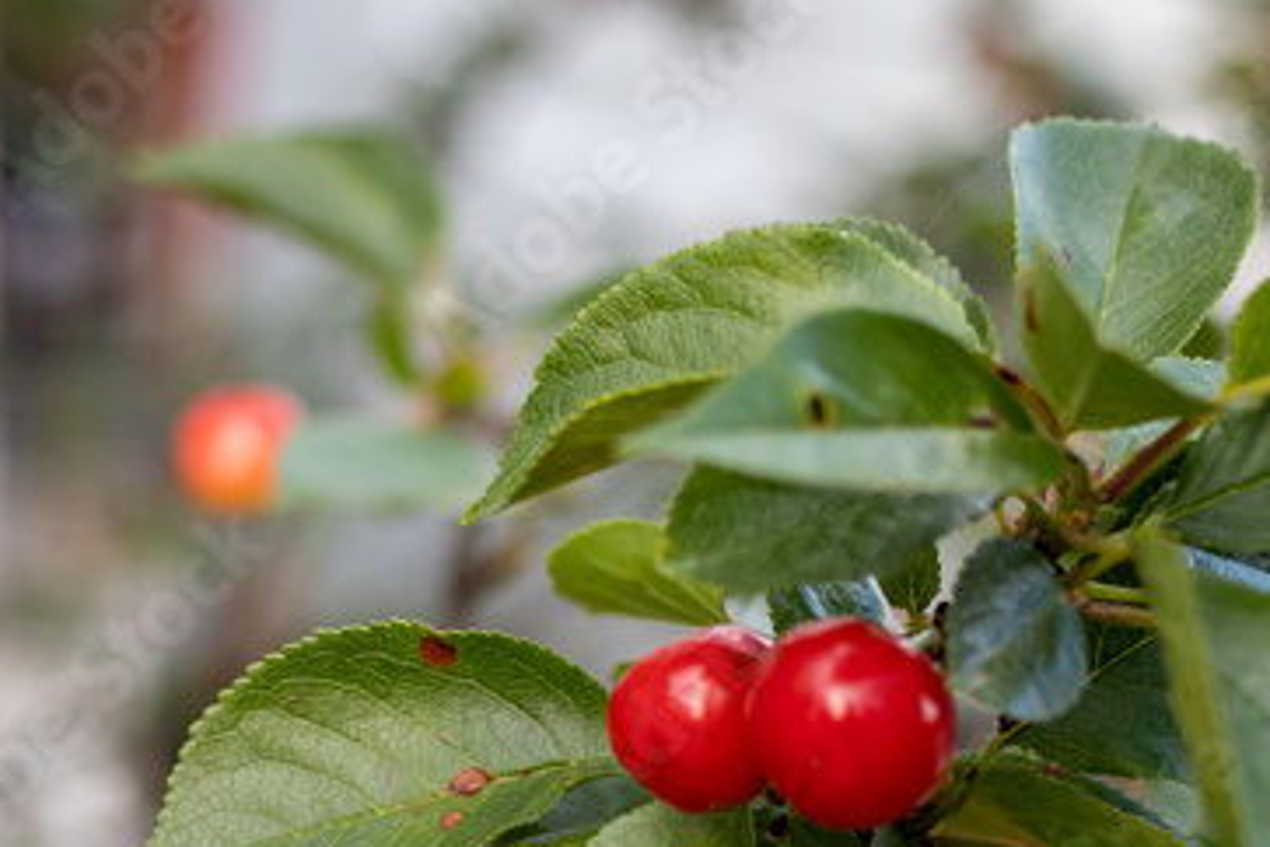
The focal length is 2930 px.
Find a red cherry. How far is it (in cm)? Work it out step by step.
Position in the image: (851, 726)
Opposite edges: (781, 642), (918, 806)
Apparent size = √((918 - 781)² + (806 - 642)²) = 214 px
Physical size ≈ 1.9 cm
Distance = focal length × physical size / apparent size = 2930 × 1.9 / 214 = 26.0 cm
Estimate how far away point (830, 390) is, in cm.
24.6
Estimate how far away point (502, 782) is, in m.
0.287
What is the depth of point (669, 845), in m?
0.287
